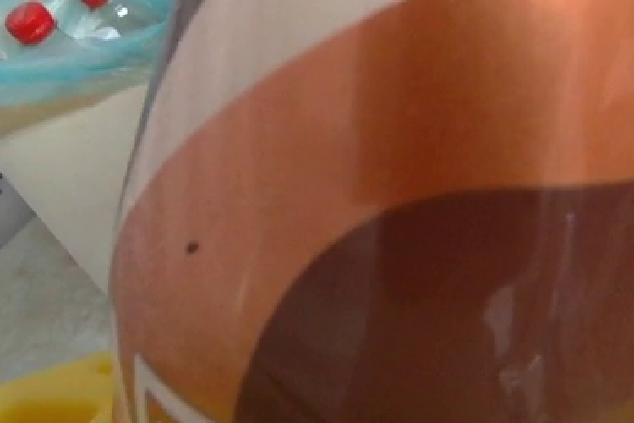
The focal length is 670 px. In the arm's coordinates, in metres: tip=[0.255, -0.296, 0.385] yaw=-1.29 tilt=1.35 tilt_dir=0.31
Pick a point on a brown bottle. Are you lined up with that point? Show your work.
Brown bottle: at (416, 283)
Going straight down, the gripper lands at: (386, 366)
Gap right in the image: about 0.008 m
Gap up in the image: about -0.021 m (measured in the arm's xy plane; from this camera angle, the point appears above the landing spot)
Image right, in the arm's axes = (cos(yaw), sin(yaw)) = (cos(-1.29), sin(-1.29)) = (0.277, -0.961)
Image up, in the arm's axes = (-sin(yaw), cos(yaw)) = (0.961, 0.277)
Move = gap right * image right + gap up * image up = 0.008 * (0.277, -0.961) + (-0.021) * (0.961, 0.277) = (-0.018, -0.014) m
New position = tip + move = (0.255, -0.296) + (-0.018, -0.014) = (0.237, -0.310) m
Distance to move = sqrt((-0.018)^2 + (-0.014)^2) = 0.023 m
Lined up (within 0.02 m)? 0.023 >= 0.02, so no
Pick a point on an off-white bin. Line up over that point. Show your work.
Off-white bin: at (66, 161)
Going straight down, the gripper lands at: (386, 366)
Gap right in the image: about -0.191 m
Gap up in the image: about 0.214 m
Image right, in the arm's axes = (cos(yaw), sin(yaw)) = (cos(-1.29), sin(-1.29)) = (0.277, -0.961)
Image up, in the arm's axes = (-sin(yaw), cos(yaw)) = (0.961, 0.277)
Move = gap right * image right + gap up * image up = -0.191 * (0.277, -0.961) + 0.214 * (0.961, 0.277) = (0.153, 0.243) m
New position = tip + move = (0.255, -0.296) + (0.153, 0.243) = (0.408, -0.053) m
Distance to move = sqrt(0.153^2 + 0.243^2) = 0.287 m
Lined up before moving (within 0.02 m)? 0.287 >= 0.02, so no
